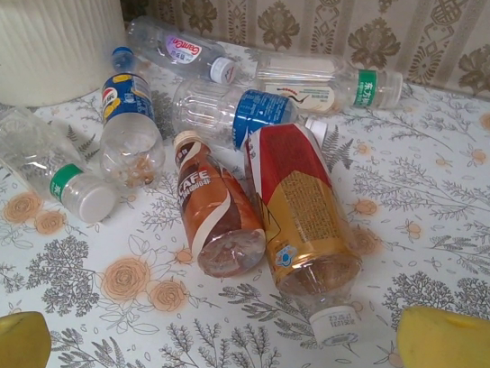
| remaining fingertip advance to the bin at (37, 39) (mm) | 367 |
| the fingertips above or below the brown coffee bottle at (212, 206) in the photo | below |
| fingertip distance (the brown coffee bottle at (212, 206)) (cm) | 18 |
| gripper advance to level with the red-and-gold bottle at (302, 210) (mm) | 157 |
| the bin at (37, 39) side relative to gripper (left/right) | left |
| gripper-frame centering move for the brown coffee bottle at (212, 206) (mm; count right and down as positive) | (-5, 51) |
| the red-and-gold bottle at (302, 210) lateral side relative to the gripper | right |
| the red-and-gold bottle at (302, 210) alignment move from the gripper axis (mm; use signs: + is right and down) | (61, 49) |
